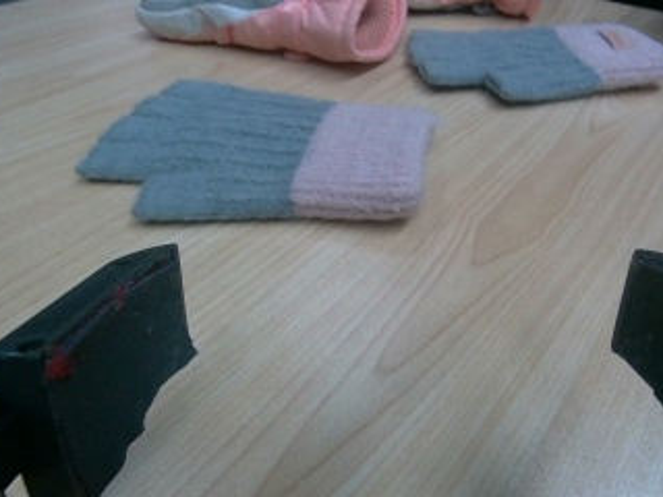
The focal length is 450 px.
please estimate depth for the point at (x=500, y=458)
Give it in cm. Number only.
11.5
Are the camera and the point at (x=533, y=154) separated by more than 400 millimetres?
nope
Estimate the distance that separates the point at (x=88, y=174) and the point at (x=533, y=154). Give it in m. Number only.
0.212
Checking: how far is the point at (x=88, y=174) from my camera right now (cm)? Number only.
21.1
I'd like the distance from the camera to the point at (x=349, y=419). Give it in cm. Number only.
12.5
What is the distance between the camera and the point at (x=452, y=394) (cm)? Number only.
12.9
